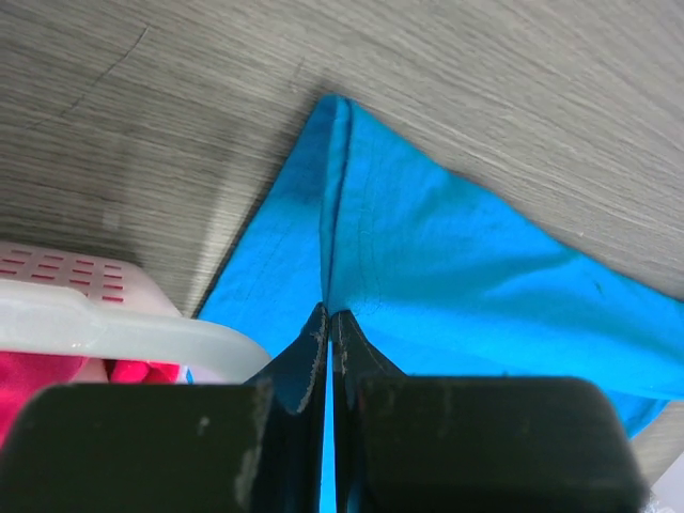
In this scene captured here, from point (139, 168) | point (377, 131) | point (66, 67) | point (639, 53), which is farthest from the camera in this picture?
point (639, 53)

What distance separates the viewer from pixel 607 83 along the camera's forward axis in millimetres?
257

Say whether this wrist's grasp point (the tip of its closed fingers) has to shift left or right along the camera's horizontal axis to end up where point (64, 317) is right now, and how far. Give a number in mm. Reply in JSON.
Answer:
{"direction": "left", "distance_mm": 56}

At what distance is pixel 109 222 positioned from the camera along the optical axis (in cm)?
18.5

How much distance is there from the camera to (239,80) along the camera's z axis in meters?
0.179

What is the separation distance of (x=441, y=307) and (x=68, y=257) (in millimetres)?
205

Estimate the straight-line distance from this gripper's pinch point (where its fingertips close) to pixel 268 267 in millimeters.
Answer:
85

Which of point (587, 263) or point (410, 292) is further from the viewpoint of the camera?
point (587, 263)

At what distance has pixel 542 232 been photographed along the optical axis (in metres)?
0.295

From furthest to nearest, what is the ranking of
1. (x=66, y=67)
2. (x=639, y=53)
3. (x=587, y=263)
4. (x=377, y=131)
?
(x=587, y=263), (x=639, y=53), (x=377, y=131), (x=66, y=67)

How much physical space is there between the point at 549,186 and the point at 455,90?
0.108 meters

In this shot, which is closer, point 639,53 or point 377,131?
point 377,131

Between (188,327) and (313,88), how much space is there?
13.2 centimetres

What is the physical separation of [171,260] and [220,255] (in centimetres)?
2.3

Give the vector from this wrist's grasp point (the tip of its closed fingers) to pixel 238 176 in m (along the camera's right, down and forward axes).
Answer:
(-0.046, -0.057, 0.049)

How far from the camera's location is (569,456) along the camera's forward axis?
31mm

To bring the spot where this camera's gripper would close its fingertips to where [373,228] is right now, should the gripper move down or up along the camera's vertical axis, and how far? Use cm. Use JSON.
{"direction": "up", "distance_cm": 3.5}

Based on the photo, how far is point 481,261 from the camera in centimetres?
28.0

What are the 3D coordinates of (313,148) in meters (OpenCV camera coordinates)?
(-0.014, -0.053, 0.202)

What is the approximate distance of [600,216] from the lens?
316mm

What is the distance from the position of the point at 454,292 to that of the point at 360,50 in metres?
0.158

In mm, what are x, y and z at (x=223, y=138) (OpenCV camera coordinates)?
(-53, -54, 187)

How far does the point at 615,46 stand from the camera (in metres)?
0.246

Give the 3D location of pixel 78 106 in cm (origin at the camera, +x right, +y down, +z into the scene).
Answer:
(-10.3, -5.9, 16.1)

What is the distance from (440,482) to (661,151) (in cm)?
37.1

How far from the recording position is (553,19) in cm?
22.2
